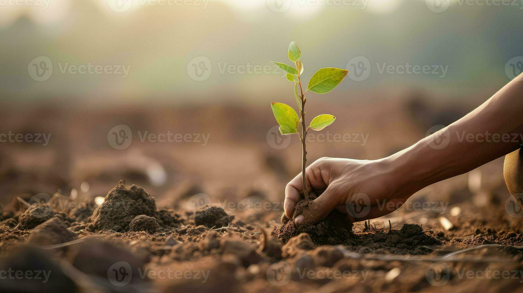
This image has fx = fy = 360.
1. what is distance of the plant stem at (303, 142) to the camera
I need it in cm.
41.1
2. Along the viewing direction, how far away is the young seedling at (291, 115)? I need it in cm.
41.7
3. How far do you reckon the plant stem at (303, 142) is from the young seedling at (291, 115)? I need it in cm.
3.4
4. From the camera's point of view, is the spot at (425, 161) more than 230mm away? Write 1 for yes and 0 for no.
1
